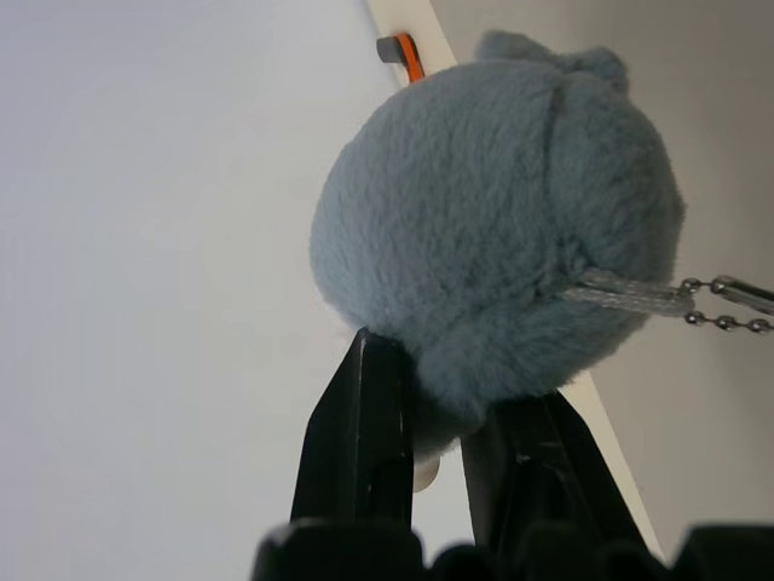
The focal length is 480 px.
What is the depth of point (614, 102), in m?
0.07
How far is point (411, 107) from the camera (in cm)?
7.6
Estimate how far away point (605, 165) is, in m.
0.07
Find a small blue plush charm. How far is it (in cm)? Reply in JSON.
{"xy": [506, 188], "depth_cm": 6.7}
